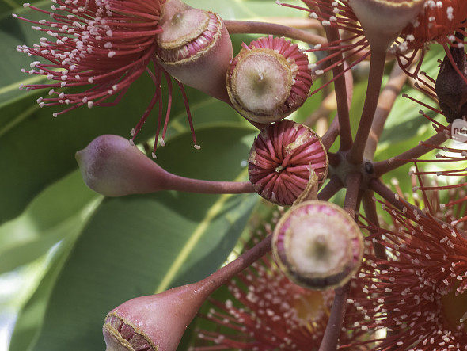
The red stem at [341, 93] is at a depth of 14.0 cm.
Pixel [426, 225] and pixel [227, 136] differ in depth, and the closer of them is pixel [426, 225].
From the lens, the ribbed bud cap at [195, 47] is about 13.0 cm away.
